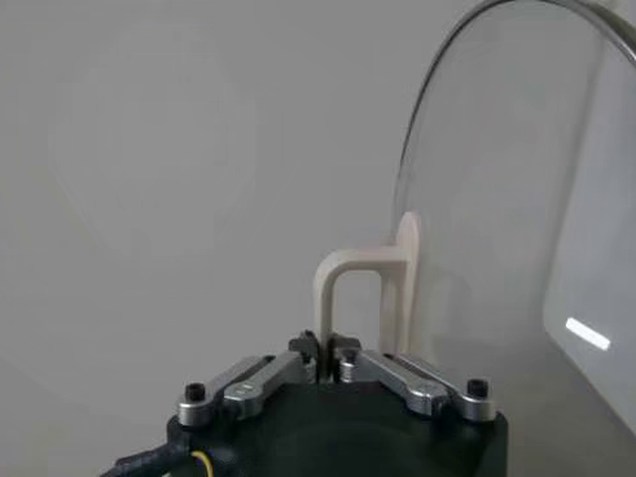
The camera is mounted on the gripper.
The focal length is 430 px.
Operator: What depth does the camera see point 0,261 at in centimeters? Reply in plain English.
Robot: Estimated at 61.0 centimeters.
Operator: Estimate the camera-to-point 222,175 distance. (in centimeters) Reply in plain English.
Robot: 55.6 centimeters.
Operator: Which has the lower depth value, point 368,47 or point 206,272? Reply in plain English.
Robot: That would be point 368,47.
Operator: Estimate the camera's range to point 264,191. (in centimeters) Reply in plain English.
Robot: 56.1 centimeters from the camera.
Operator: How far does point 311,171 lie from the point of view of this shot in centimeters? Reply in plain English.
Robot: Approximately 55.1 centimeters.
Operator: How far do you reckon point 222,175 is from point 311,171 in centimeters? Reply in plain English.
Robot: Somewhere around 11.7 centimeters.
